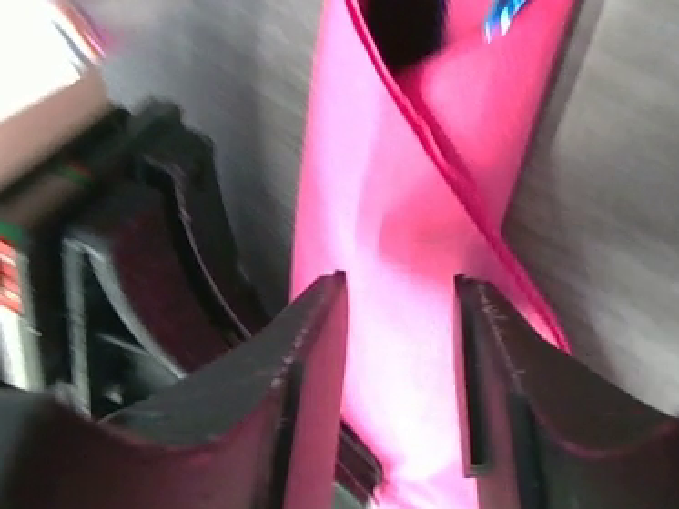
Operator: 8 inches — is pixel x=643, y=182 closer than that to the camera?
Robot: Yes
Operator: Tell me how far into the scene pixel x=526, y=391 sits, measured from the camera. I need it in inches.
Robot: That's 3.3 inches.
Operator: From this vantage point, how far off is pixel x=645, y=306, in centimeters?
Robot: Around 14.0 centimeters.
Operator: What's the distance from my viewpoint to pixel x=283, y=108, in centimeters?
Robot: Roughly 19.3 centimeters from the viewpoint.
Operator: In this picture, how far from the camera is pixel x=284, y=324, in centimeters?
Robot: The depth is 11.4 centimeters.
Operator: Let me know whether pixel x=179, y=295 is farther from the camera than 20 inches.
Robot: No
